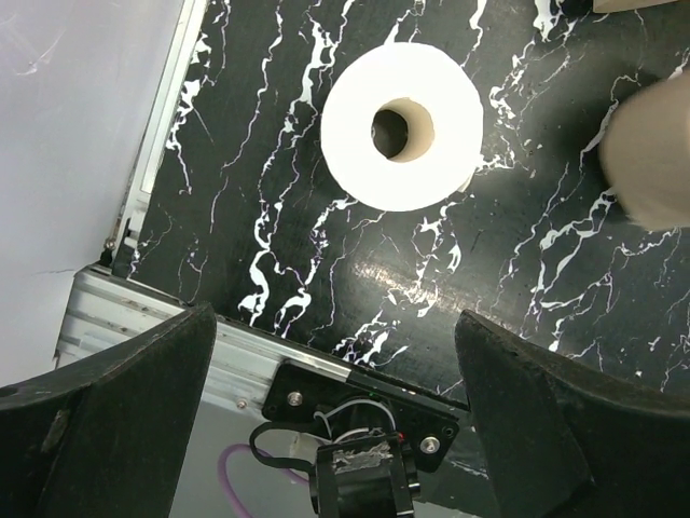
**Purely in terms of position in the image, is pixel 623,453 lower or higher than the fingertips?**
lower

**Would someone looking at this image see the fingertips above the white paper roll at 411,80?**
no

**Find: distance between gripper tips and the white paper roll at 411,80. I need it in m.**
0.178m

